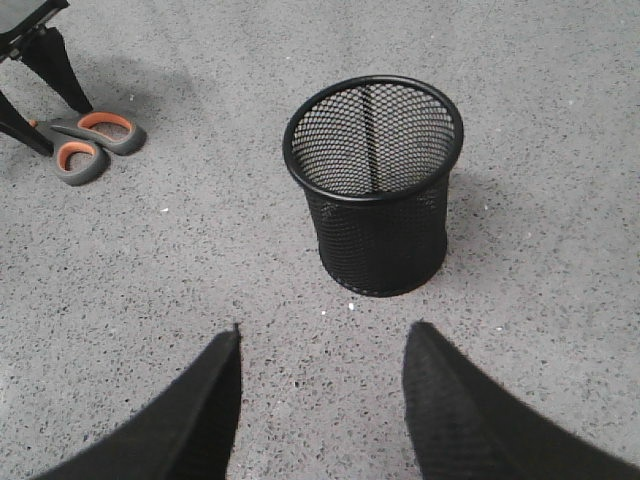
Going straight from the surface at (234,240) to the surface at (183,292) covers 4.9 cm.
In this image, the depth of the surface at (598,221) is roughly 30.2 cm.
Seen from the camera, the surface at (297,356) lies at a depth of 28.3 cm.
